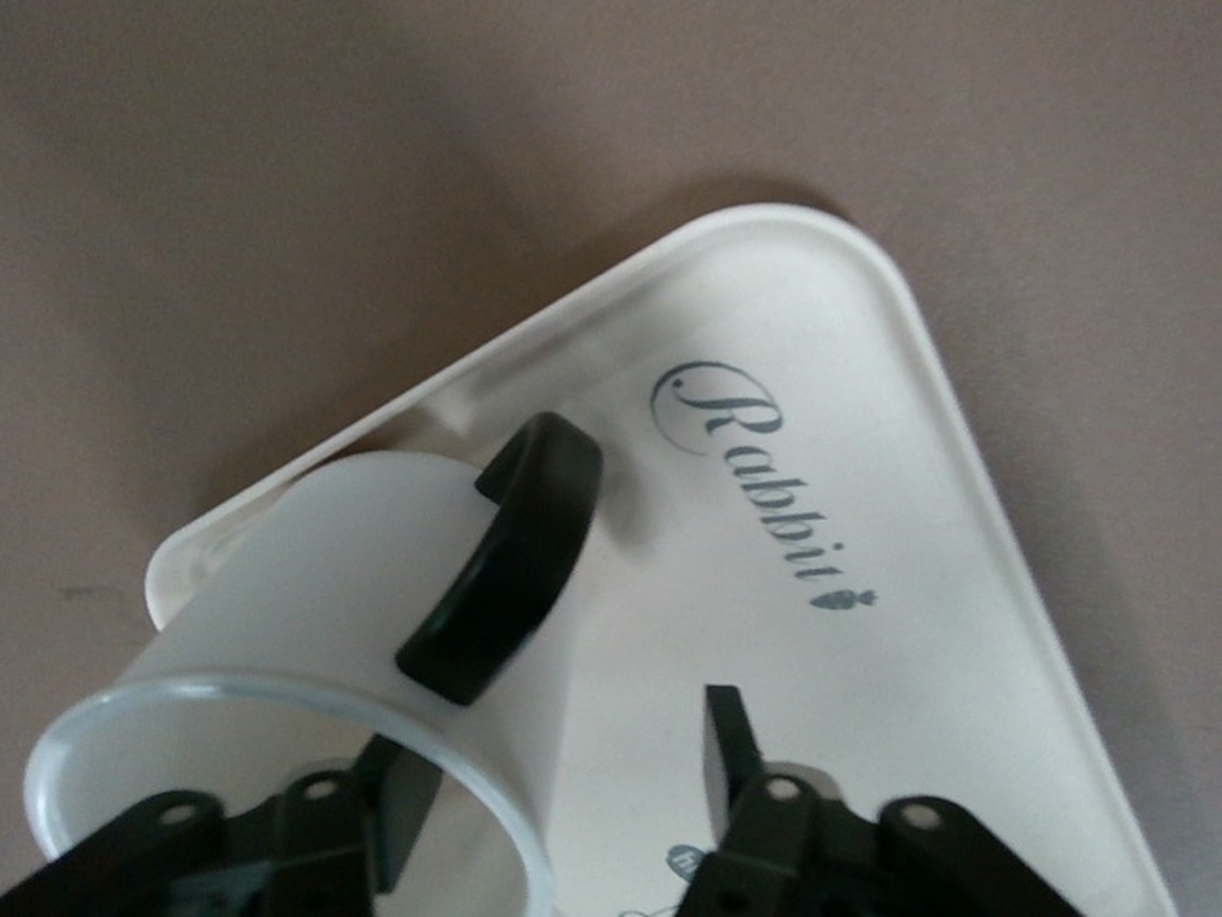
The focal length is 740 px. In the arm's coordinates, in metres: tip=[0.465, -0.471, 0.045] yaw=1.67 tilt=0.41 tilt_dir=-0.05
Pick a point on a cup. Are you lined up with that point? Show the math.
Cup: at (306, 633)
Where the gripper would land: (572, 733)
Error right in the image ≈ -0.038 m
Error up in the image ≈ 0.052 m
Image right, in the arm's axes = (cos(yaw), sin(yaw)) = (cos(1.67), sin(1.67)) = (-0.099, 0.995)
Image up, in the arm's axes = (-sin(yaw), cos(yaw)) = (-0.995, -0.099)
Move = error right * image right + error up * image up = -0.038 * (-0.099, 0.995) + 0.052 * (-0.995, -0.099) = (-0.048, -0.043) m
Goal = tip + move = (0.465, -0.471) + (-0.048, -0.043) = (0.417, -0.514) m
Distance to move = sqrt((-0.048)^2 + (-0.043)^2) = 0.064 m
Lined up (within 0.02 m)? 0.064 >= 0.02, so no
